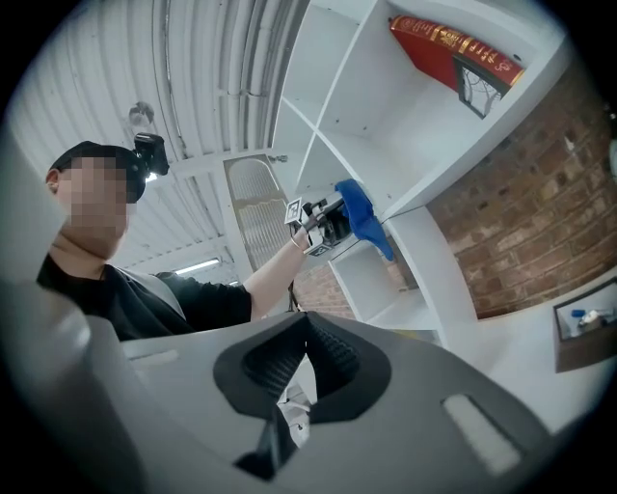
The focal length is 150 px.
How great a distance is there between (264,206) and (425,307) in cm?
62.6

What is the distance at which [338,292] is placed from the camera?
115.4 cm

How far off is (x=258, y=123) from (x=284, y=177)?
3.001ft

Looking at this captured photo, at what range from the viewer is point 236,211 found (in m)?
0.500

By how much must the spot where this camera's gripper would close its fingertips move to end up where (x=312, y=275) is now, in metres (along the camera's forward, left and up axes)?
(1.417, -0.057, -0.296)

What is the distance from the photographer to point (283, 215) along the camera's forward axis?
548 mm

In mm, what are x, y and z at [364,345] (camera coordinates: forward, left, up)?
(62, -29, -52)

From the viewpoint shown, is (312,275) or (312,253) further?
(312,275)

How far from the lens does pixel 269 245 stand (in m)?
0.484

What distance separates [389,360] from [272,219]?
527 millimetres

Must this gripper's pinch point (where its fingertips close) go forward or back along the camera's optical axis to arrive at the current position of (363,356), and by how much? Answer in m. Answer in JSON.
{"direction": "back", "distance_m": 0.052}

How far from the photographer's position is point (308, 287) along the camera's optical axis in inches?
69.31

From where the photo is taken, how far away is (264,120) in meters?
1.030

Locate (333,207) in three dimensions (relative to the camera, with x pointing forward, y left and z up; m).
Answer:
(0.326, -0.057, 0.080)

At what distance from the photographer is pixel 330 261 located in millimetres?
519

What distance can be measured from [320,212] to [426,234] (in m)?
0.273

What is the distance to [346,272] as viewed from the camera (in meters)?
0.506

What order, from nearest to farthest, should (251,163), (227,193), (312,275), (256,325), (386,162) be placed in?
(256,325), (386,162), (227,193), (251,163), (312,275)

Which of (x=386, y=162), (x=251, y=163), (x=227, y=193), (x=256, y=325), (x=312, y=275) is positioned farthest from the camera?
(x=312, y=275)

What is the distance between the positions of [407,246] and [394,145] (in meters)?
0.371

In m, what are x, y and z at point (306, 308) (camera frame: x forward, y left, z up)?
(2.093, 0.031, -0.995)

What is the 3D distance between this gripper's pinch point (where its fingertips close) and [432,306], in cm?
29.0

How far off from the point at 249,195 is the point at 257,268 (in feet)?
0.988

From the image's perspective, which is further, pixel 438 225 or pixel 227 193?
pixel 227 193

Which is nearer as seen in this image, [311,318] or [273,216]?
[311,318]

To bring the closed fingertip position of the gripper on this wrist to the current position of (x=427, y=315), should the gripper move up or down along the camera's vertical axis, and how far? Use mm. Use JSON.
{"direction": "down", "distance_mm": 125}

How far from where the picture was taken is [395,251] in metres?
0.595
